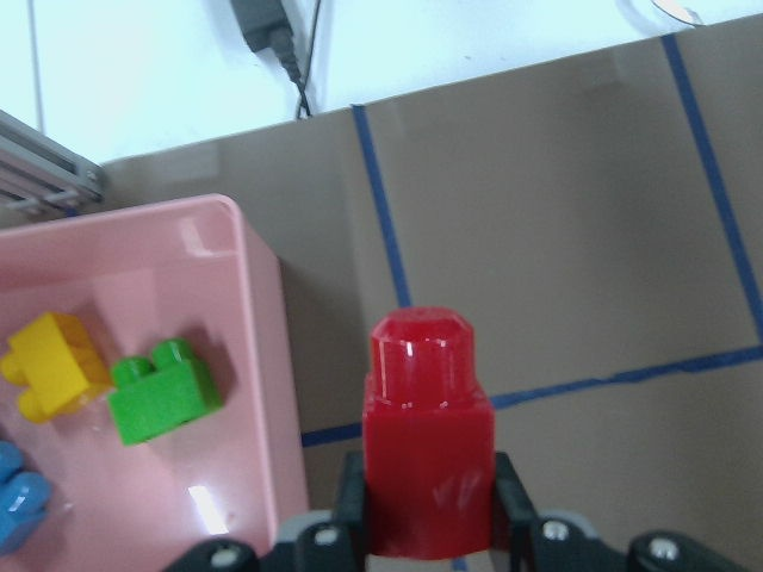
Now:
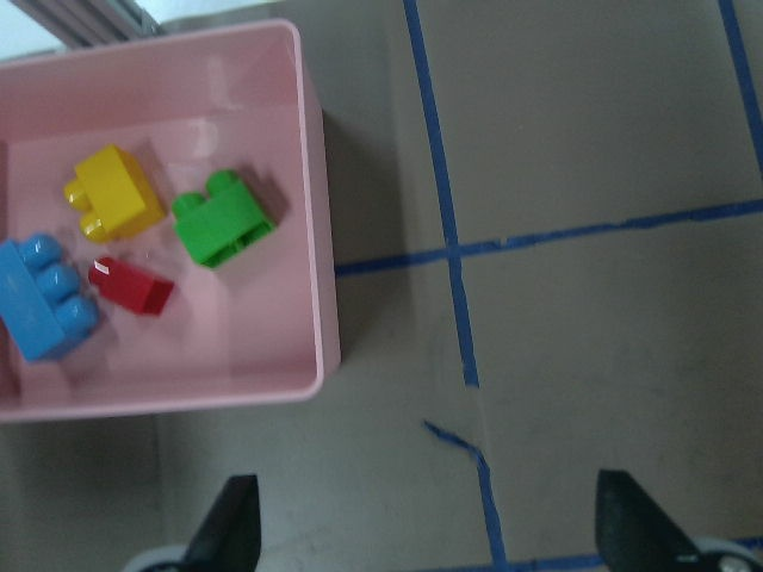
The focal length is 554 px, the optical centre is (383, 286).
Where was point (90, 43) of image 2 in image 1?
[21, 197]
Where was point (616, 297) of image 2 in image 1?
[608, 460]
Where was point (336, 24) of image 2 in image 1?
[291, 165]
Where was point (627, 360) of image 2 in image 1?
[624, 532]
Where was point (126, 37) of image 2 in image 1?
[61, 190]
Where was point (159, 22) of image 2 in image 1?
[99, 163]
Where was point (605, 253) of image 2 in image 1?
[592, 411]
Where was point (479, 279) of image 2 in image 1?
hidden
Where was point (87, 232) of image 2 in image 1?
[25, 413]
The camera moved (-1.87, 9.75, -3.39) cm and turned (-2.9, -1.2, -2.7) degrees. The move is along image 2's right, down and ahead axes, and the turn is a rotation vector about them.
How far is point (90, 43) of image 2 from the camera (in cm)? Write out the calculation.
Same point in image 1: (21, 197)
Lens distortion: small
Corrected for the turn = (21, 197) rotated by (2.9, 1.2, 2.7) degrees = (39, 153)
Shift in y = 153 - 43 = 110 px
Pixels from centre = 153 - 286 = -133 px
Depth = (focal length · move down - pixels from centre · move ahead) / shift = (554 · 9.75 - (-133) · (-3.39)) / 110 = (5401.5 - 450.87) / 110 = 4950.63 / 110 = 45.0 cm
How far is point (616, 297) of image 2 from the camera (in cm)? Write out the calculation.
Same point in image 1: (608, 460)
Lens distortion: small
Corrected for the turn = (608, 460) rotated by (2.9, 1.2, 2.7) degrees = (610, 442)
Shift in y = 442 - 297 = 145 px
Pixels from centre = 442 - 286 = 156 px
Depth = (focal length · move down - pixels from centre · move ahead) / shift = (554 · 9.75 - 156 · (-3.39)) / 145 = (5401.5 - (-528.84)) / 145 = 5930.34 / 145 = 40.9 cm
